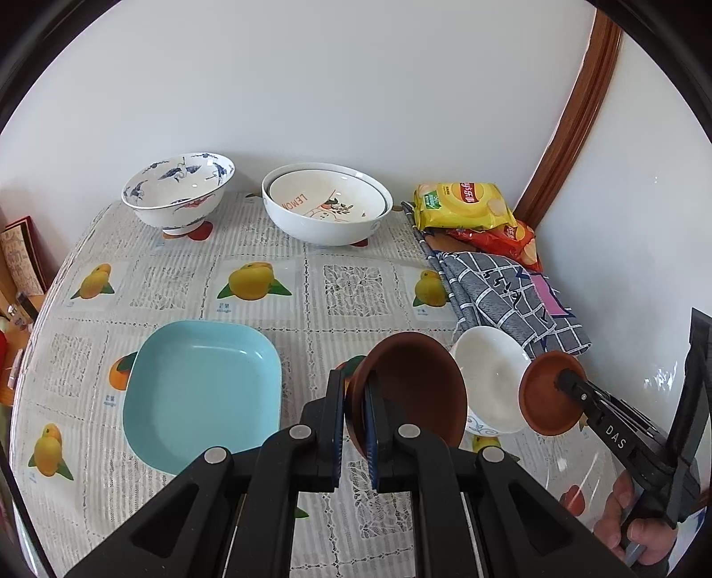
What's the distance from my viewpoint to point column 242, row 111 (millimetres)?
Somewhere near 339 mm.
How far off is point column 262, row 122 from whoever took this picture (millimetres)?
Looks like 364 mm.
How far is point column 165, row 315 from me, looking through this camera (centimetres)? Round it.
That's 26 cm.
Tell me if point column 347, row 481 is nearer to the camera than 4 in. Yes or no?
no
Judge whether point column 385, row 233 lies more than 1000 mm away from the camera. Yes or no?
no
